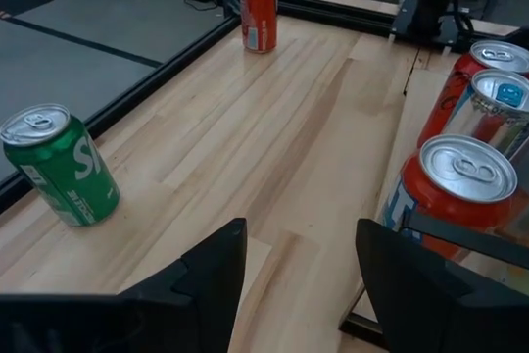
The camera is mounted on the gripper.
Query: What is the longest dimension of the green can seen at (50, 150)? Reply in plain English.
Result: Roughly 13 cm.
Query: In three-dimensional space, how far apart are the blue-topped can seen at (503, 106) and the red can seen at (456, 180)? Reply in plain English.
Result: My estimate is 8 cm.
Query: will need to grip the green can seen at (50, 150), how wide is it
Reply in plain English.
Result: It's about 7 cm across.
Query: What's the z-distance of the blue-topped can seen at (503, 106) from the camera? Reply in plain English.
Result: 21 cm or so.
